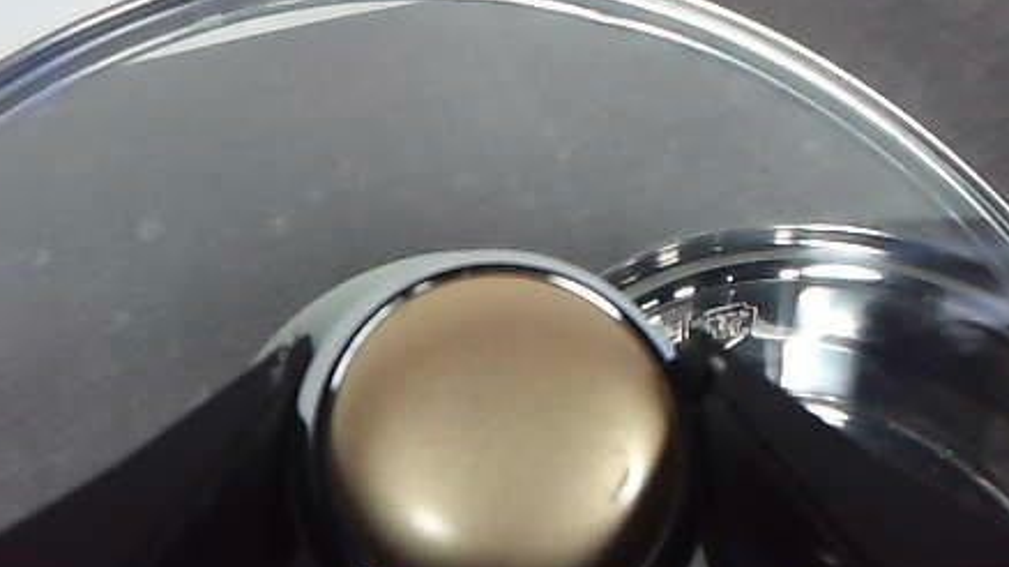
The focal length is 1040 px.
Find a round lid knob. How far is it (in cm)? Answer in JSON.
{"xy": [503, 418], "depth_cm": 10.8}
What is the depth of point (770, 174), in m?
0.61
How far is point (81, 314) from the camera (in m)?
0.59
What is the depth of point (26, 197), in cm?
67.1
